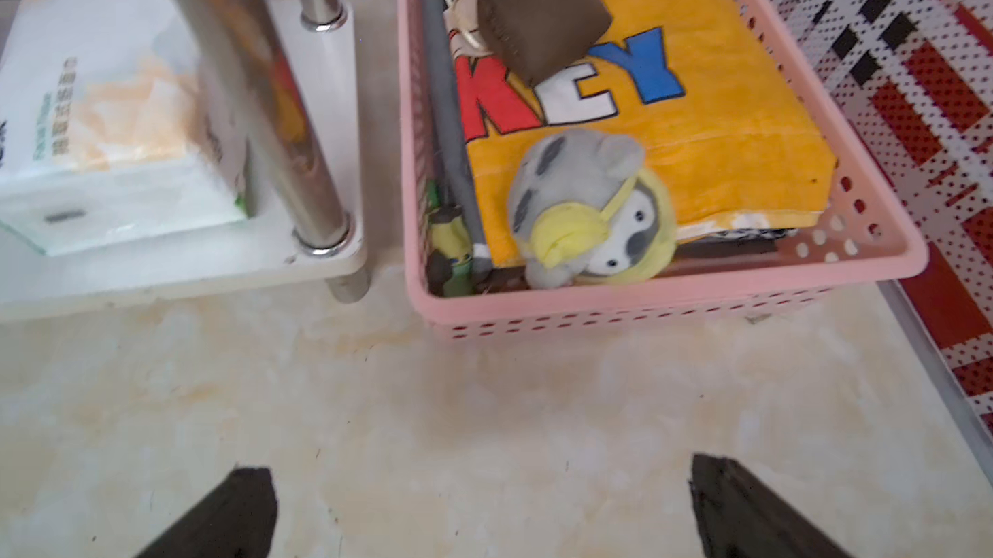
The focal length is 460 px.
Compute the lateral displacement of the pink crate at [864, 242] from the center of the fingertips. Tell me briefly.
Just about 0.213m right.
Lateral shift needed to align the end effector with the brown pouch at [541, 13]? Tell me briefly.
Should be 0.034m right.
Compared with the jaws, is the yellow towel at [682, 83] on the left or the right? Tell me briefly.
I'm going with right.
At what distance from the camera does the yellow towel appear? Tell me briefly.
0.279m.
What's the depth to the brown pouch at [541, 13]? Tell me briefly.
The camera is 0.272m from the brown pouch at [541, 13].
